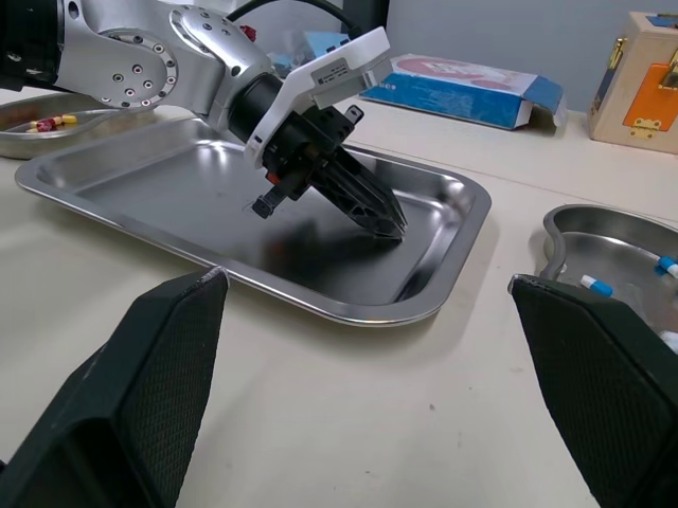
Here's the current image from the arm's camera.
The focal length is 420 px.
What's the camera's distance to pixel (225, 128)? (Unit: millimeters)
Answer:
277 millimeters.
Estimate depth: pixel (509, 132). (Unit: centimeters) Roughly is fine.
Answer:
55 centimeters.
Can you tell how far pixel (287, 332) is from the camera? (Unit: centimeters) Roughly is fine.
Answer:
21 centimeters.
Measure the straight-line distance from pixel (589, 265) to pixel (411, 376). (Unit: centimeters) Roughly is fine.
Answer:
17 centimeters.
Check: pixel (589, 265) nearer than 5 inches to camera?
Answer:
Nope.
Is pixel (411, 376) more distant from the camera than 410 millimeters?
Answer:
Nope.
